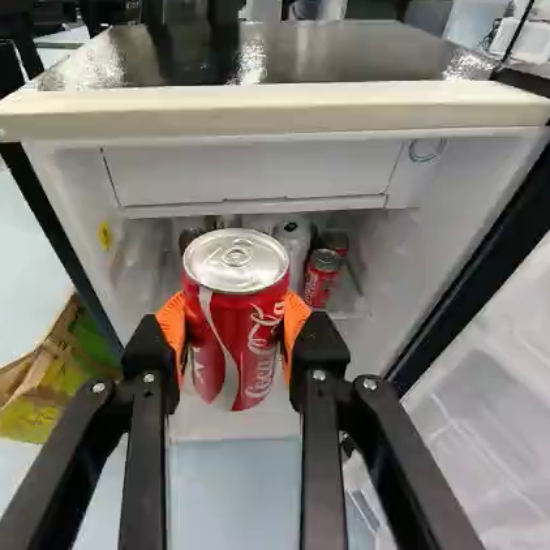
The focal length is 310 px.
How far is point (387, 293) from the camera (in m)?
0.500
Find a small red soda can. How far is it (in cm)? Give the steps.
Position in the image: (323, 262)
Endpoints: (305, 274), (336, 282)
Size in pixels = sqrt((336 - 305)^2 + (282 - 274)^2) = 32 px
Actual size: about 5.1 cm
Distance = focal length * actual size / size in pixels = 310 * 5.1 / 32 = 49.4 cm
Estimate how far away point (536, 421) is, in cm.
25.4
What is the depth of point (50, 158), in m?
0.246
